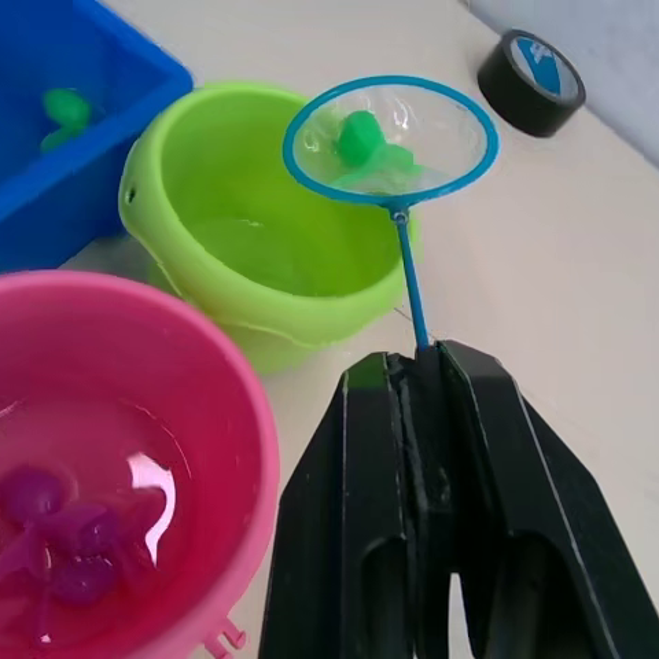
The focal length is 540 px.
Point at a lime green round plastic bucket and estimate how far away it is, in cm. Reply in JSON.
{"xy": [265, 234], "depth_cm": 28.0}
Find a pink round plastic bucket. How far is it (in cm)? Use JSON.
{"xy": [92, 455], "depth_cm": 20.1}
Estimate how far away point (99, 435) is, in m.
0.204
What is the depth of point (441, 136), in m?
0.192
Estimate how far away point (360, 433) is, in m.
0.066
